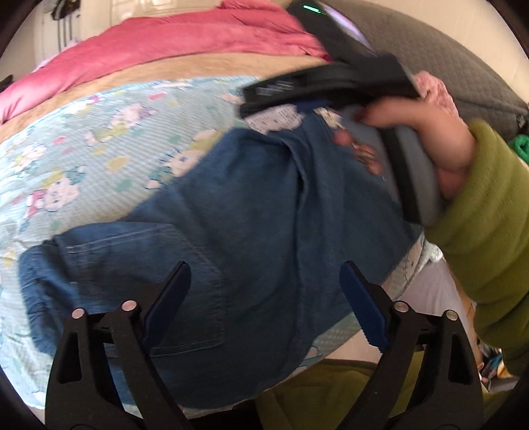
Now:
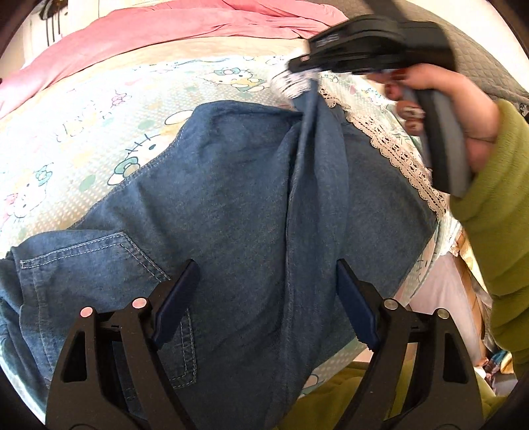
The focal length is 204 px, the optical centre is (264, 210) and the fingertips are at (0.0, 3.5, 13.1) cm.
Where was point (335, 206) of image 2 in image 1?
[334, 216]
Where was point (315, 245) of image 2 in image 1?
[319, 245]
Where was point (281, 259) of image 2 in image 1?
[292, 252]
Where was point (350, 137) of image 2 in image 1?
[345, 155]
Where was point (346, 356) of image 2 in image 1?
[341, 333]
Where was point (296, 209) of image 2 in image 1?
[303, 214]
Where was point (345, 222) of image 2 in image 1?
[342, 227]
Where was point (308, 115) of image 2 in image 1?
[308, 142]
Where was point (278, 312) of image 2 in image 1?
[291, 291]
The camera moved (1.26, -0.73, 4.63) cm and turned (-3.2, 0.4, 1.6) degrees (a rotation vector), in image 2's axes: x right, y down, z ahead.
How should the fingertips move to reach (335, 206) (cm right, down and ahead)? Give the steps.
In image 1: (334, 216)
Lens distortion: small
With the camera's turn undone = (334, 216) rotated by (3.2, -0.4, -1.6) degrees = (332, 203)
Parallax in x = 332 − 335 = -3 px, too small to triangulate
Depth ≈ 14.4 cm
Right of the camera ≈ 5.3 cm
Down from the camera ≈ -0.3 cm
Offset = (right, down, depth) − fingertips = (5.3, -0.3, 14.4) − (0.0, 3.5, 13.1) = (5.3, -3.8, 1.3) cm
Is that point where the fingertips would close? no
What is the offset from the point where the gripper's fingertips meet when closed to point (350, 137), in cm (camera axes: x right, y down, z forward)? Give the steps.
In image 1: (345, 155)
Lens distortion: too large to triangulate
Depth ≈ 23.2 cm
Right of the camera ≈ 11.0 cm
Down from the camera ≈ -9.3 cm
Offset = (right, down, depth) − fingertips = (11.0, -9.3, 23.2) − (0.0, 3.5, 13.1) = (11.0, -12.8, 10.1) cm
Is that point where the fingertips would close? no
